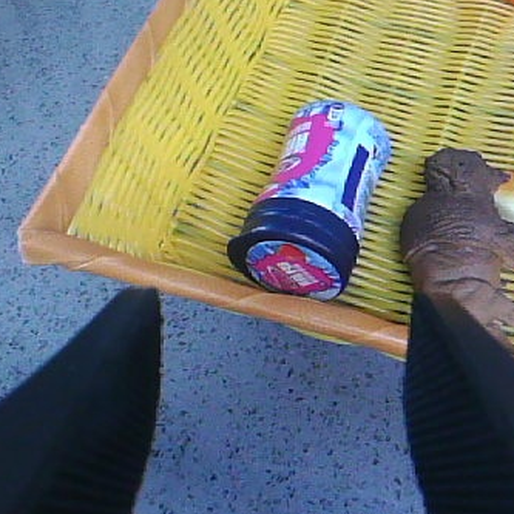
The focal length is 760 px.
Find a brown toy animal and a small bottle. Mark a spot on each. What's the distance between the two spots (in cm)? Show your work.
Brown toy animal: pixel (456, 241), depth: about 31.3 cm
Small bottle: pixel (295, 247), depth: about 28.7 cm
Gap in the image plane: about 6.6 cm
Depth gap = 31.3 - 28.7 = 2.6 cm
Total distance = sqrt(gap in the image plane^2 + depth gap^2) = sqrt(6.6^2 + 2.6^2) = 7.1 cm
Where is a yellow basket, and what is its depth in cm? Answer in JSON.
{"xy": [292, 5], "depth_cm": 43.9}
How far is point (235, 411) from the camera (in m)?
0.30
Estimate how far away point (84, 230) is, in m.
0.28
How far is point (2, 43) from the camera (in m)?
0.42
